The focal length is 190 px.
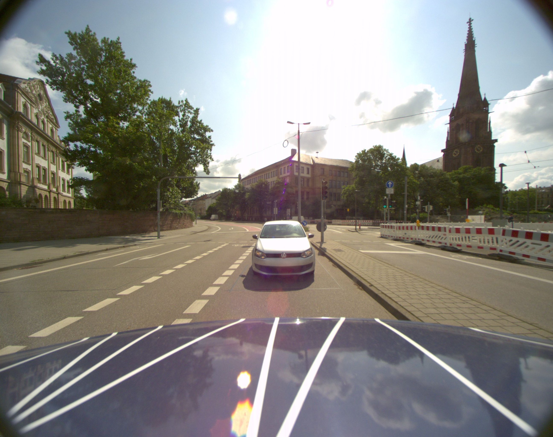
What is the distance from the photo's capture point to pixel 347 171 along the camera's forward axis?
7106cm

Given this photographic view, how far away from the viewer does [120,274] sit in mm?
6161

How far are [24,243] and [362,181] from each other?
5751cm

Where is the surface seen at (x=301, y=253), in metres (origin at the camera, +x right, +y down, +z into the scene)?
(0.58, 0.80, 4.77)

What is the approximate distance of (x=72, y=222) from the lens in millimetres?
14791

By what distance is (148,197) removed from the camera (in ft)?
61.8

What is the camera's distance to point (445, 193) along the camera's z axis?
47.7 metres

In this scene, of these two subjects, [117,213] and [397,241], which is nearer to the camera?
[397,241]

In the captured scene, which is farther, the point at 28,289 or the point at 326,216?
the point at 326,216

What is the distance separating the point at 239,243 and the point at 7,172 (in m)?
35.3

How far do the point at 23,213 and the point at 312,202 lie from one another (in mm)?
53048

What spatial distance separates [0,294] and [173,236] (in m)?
14.6

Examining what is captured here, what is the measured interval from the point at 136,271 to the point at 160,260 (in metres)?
1.82

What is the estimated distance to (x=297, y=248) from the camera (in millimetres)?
4970

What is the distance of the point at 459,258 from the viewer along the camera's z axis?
309 inches

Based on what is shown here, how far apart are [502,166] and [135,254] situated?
21370mm

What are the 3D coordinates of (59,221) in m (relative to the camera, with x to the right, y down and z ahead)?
(-15.84, 0.05, 14.12)

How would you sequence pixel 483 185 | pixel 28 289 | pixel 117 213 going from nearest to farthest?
pixel 28 289 < pixel 117 213 < pixel 483 185

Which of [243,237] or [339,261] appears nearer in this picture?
[339,261]

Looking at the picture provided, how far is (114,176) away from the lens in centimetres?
2172

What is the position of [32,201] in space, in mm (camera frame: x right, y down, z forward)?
(-34816, -2686, 27568)

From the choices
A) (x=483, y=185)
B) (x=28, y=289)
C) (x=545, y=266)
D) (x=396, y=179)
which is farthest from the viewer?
(x=483, y=185)

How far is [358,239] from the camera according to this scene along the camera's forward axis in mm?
14952
